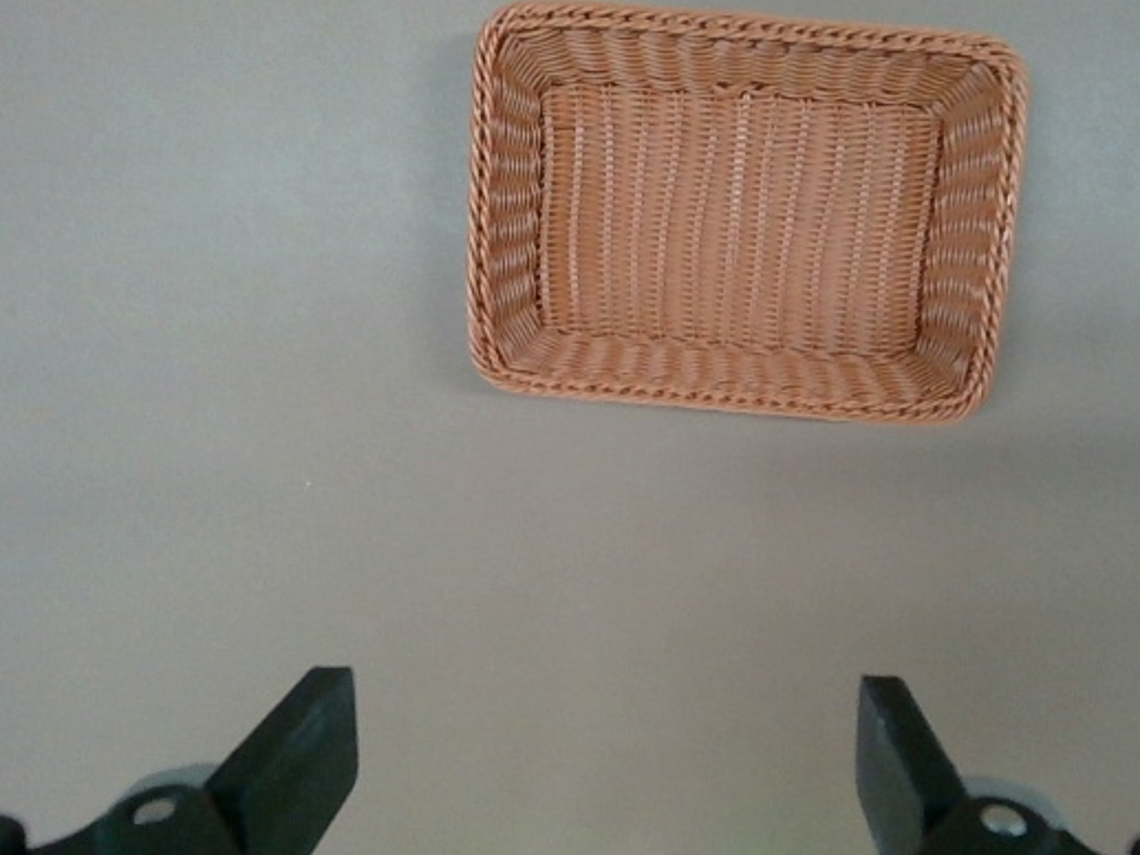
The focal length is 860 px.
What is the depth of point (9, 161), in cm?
59.9
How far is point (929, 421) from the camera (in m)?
0.565
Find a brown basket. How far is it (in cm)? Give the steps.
Location: (735, 212)
Endpoints: (472, 192), (1011, 234)
Span in pixels = sqrt((1011 - 472)^2 + (234 - 192)^2) = 541 px
Actual span: about 34.1 cm
Distance from the camera = focal length * actual span / span in pixels = 860 * 34.1 / 541 = 54.2 cm
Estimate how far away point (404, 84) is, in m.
0.586
